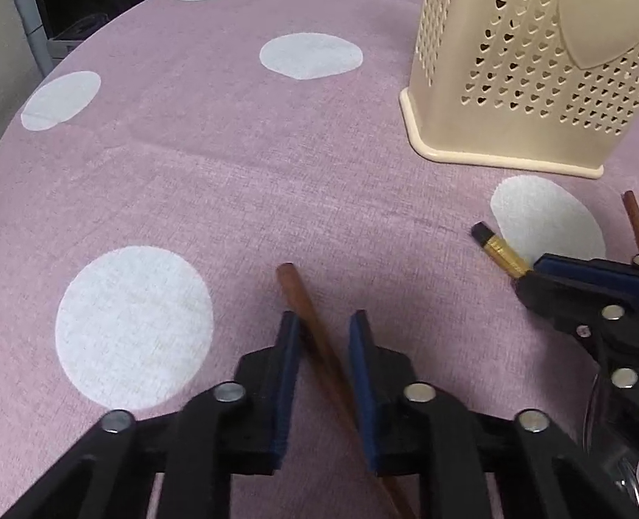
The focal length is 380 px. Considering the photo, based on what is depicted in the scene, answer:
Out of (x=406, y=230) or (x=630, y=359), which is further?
(x=406, y=230)

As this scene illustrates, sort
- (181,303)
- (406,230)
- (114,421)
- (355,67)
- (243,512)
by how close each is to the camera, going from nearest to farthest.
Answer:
(114,421) < (243,512) < (181,303) < (406,230) < (355,67)

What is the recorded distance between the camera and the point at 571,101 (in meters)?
0.137

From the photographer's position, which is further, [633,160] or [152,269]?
[633,160]

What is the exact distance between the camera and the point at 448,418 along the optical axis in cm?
6.9

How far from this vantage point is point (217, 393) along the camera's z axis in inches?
3.13

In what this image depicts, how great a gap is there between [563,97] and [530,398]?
135mm

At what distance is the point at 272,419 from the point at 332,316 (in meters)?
0.063

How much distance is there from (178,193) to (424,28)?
14.5 cm

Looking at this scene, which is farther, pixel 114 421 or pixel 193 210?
pixel 193 210

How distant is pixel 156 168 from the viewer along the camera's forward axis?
0.169 meters

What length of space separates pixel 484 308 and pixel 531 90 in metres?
0.100

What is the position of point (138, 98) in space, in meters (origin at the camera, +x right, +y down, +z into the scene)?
(-0.115, -0.098, 0.199)

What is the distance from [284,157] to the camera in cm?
17.4

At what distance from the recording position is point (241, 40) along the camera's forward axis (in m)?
0.235

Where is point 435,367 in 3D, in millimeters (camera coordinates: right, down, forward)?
(42, 39, 127)

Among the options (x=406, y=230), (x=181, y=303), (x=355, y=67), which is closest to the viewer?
(x=181, y=303)

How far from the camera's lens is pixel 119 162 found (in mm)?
171

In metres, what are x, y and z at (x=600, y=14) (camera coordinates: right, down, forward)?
(0.114, -0.095, 0.093)

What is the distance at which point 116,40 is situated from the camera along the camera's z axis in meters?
0.244

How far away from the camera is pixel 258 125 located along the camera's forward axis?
18.6 cm

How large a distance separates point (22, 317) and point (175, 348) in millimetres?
79

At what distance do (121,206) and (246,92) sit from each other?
0.100 meters
